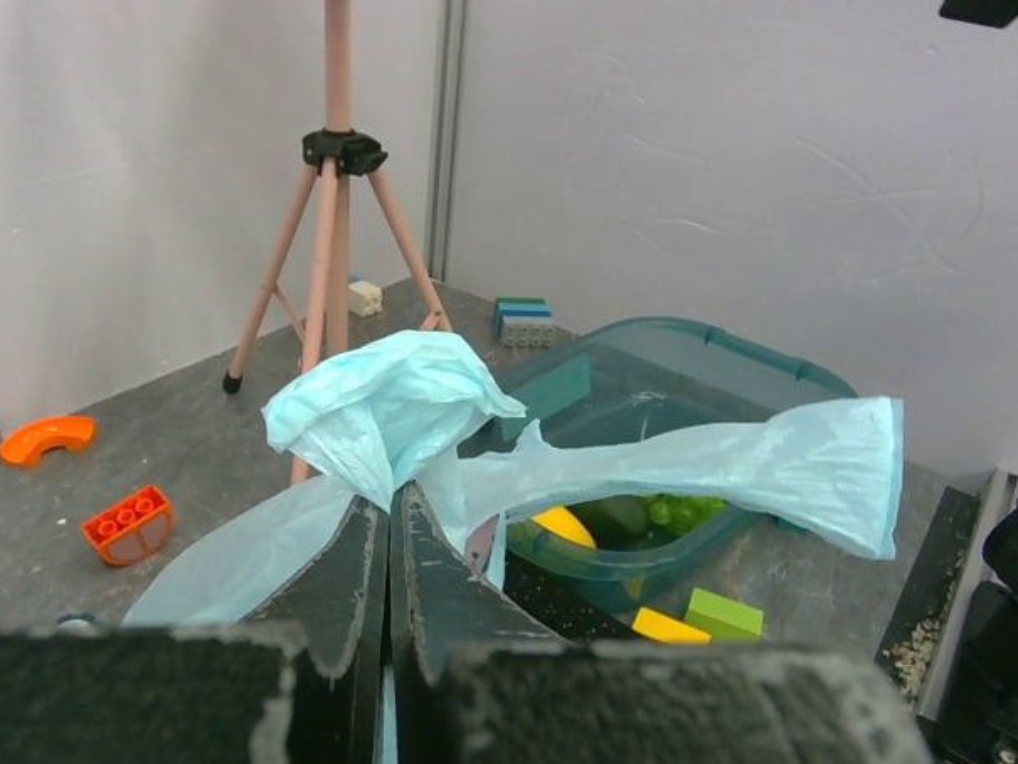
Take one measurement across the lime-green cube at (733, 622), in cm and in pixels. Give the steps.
Real size ~ 5.1 cm
Opposite edges: (689, 607), (761, 633)
Size in the image = sqrt((761 - 689)**2 + (633 - 607)**2) = 77 px
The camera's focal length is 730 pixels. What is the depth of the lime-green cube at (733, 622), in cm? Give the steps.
Distance from the camera = focal length * real size / size in the image = 730 * 5.1 / 77 = 48.4 cm
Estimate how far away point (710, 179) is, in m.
0.810
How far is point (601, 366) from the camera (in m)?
0.746
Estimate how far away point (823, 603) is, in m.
0.571
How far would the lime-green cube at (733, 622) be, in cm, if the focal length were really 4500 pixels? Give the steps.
Distance from the camera = focal length * real size / size in the image = 4500 * 5.1 / 77 = 298.1 cm
